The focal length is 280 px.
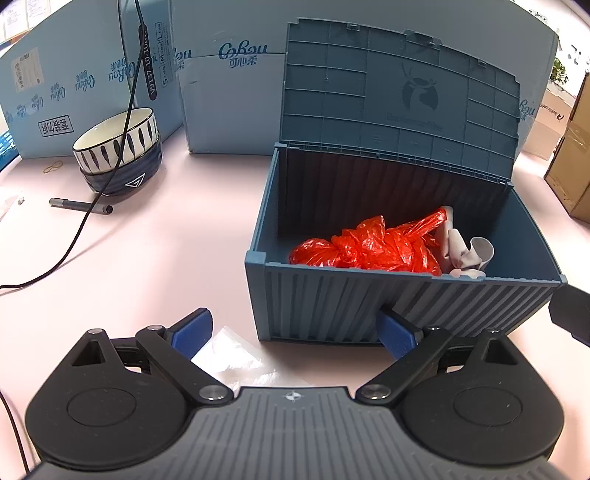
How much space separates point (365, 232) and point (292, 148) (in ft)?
0.249

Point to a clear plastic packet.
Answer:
(232, 360)

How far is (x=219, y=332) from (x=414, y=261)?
5.89 inches

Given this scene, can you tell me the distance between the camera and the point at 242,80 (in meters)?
0.268

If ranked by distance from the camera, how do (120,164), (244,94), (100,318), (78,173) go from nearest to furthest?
(100,318) → (120,164) → (244,94) → (78,173)

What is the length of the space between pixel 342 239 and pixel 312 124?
3.23 inches

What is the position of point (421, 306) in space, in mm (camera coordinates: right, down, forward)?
(67, 32, 132)

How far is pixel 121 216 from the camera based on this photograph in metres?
0.272

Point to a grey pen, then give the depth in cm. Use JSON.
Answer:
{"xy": [79, 206], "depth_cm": 27.4}

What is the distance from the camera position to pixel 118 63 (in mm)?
241

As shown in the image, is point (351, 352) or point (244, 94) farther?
point (244, 94)

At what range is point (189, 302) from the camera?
0.210 m

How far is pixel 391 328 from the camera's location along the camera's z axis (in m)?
0.116

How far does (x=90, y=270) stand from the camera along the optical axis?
8.76 inches

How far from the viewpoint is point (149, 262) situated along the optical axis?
23.3cm

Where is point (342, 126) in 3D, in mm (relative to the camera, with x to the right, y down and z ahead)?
(35, -84, 179)

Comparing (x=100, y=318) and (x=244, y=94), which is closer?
(x=100, y=318)

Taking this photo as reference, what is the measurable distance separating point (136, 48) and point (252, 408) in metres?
0.397

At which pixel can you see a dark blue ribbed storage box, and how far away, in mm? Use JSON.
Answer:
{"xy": [369, 307], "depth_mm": 136}

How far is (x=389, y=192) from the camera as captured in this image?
0.683ft

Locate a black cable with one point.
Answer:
(74, 236)

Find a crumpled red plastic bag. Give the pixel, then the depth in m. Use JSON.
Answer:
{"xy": [369, 244], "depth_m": 0.166}
